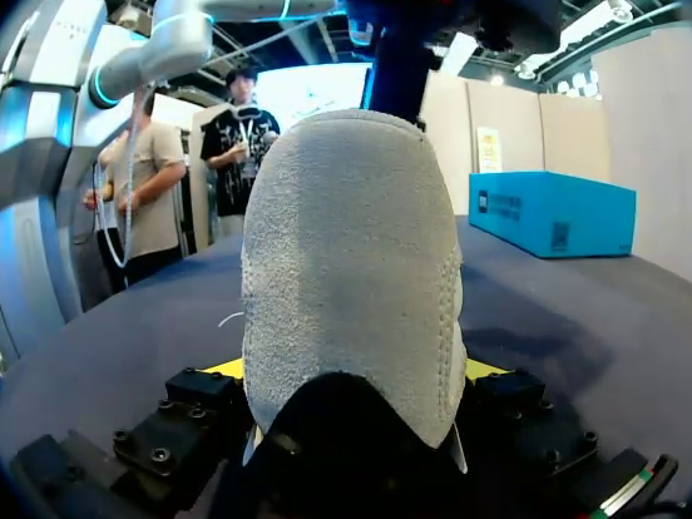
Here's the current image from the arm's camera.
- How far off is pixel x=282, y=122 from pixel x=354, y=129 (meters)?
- Close to 1.925m.
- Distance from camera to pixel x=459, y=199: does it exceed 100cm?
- Yes.
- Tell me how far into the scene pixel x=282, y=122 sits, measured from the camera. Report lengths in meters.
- I'd say 1.684m.
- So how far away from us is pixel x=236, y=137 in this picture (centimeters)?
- I'd say 129.1cm.
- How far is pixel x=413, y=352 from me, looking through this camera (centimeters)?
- It's about 6.7cm away.
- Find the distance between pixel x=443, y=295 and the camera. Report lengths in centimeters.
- 7.1cm.
